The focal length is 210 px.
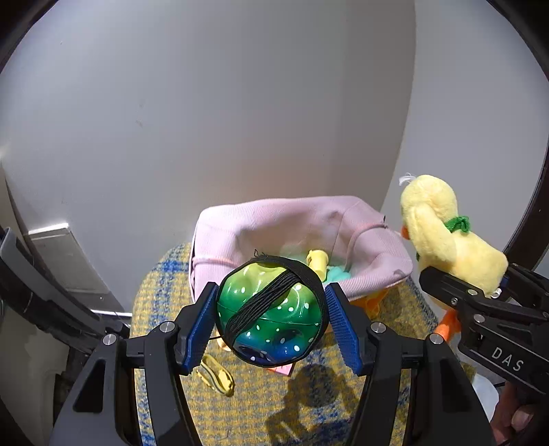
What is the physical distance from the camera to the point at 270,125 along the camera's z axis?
0.343 meters

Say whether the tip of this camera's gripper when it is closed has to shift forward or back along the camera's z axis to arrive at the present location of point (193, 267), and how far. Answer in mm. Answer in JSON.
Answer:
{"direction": "forward", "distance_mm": 125}

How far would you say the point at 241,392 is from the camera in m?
0.258

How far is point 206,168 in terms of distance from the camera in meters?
0.384

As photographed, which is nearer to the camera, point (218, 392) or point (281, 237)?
point (218, 392)

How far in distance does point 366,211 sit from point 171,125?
0.383 m

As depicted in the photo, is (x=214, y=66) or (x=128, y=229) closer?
(x=214, y=66)

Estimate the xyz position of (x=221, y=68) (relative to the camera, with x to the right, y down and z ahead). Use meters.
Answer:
(-0.084, -0.273, 0.261)

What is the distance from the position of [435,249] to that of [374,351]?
0.256ft

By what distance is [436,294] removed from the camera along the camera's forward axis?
0.323ft

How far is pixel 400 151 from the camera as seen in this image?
0.396 m

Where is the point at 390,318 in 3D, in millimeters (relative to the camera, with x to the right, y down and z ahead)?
(239, 169, 355)

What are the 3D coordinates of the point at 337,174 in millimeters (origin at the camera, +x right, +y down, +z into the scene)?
(139, -128, 423)

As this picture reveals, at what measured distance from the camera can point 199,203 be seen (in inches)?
17.09

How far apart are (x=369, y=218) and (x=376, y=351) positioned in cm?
30.9

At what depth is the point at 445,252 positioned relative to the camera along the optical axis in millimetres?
95

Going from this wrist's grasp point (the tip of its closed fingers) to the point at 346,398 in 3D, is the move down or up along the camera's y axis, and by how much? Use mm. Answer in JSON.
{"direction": "down", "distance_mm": 226}

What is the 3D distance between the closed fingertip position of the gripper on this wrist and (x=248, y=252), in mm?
207

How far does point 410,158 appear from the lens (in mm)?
390

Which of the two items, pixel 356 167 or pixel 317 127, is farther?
pixel 356 167

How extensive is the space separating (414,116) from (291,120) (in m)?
0.292

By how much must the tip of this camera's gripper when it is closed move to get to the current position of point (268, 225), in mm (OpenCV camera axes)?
(-6, -49, 214)

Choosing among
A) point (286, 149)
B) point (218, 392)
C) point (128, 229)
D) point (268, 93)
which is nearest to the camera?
point (218, 392)

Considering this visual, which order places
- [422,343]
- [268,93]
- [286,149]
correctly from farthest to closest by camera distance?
[286,149] → [268,93] → [422,343]

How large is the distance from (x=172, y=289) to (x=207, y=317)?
0.352m

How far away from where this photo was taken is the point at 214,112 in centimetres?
31.4

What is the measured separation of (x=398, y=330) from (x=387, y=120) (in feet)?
1.391
